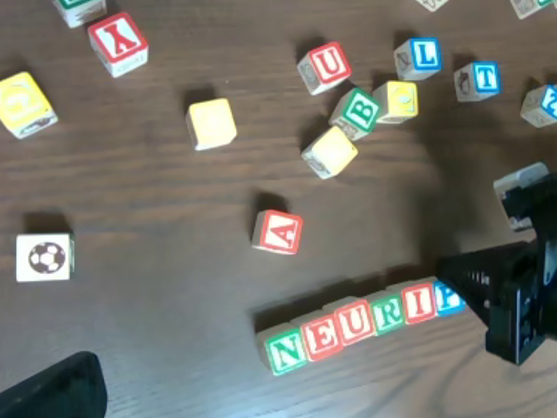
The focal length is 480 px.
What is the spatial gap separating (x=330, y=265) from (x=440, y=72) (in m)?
0.224

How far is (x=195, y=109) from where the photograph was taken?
0.369 metres

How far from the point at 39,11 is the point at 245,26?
0.154m

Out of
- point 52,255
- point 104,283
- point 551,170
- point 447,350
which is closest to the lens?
point 52,255

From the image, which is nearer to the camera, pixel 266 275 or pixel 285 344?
pixel 285 344

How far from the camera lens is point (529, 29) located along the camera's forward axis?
0.503m

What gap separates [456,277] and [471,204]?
0.351 feet

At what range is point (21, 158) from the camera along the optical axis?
36.5 centimetres

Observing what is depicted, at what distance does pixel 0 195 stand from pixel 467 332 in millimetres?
409

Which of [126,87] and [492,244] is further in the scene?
[492,244]

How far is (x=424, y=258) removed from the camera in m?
0.446

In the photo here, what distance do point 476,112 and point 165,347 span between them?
36.5 cm

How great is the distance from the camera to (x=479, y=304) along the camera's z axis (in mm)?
370

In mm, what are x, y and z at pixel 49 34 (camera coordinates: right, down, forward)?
(-167, -128, 376)

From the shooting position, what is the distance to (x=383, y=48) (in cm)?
45.2

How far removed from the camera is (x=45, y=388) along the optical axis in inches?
3.41

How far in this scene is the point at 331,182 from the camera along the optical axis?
0.427 m

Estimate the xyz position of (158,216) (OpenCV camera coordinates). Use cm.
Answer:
(-9.2, 0.6, 38.6)

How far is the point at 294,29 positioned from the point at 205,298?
244 mm

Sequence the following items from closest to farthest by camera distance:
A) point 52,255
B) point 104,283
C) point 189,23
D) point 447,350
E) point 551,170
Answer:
point 52,255, point 104,283, point 189,23, point 447,350, point 551,170

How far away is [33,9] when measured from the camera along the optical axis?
1.231 ft

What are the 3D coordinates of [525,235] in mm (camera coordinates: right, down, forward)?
(256, 28, 475)
